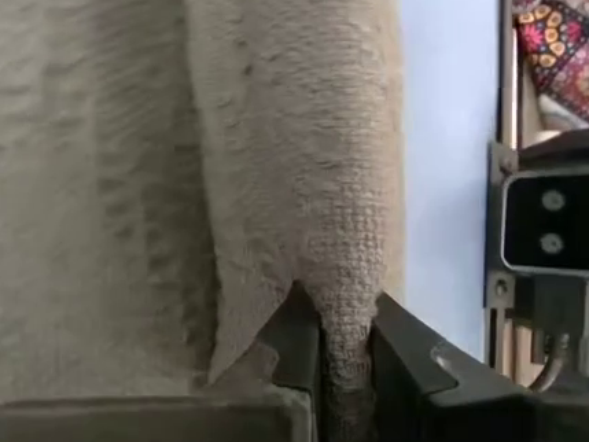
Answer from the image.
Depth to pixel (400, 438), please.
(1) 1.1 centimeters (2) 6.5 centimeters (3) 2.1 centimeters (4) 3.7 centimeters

2

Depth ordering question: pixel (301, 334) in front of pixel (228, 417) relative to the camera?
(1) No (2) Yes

1

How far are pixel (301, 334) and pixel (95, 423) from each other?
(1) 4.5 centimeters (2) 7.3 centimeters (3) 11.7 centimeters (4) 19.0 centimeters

1

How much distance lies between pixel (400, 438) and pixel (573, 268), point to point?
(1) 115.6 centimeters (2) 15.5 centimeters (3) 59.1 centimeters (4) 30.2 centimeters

2

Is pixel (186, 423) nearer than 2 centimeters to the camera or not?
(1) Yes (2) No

2

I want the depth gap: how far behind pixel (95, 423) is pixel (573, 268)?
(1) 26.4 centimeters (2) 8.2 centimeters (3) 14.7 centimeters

3

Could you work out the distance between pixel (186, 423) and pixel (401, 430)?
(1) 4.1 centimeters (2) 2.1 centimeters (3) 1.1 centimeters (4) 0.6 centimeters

1

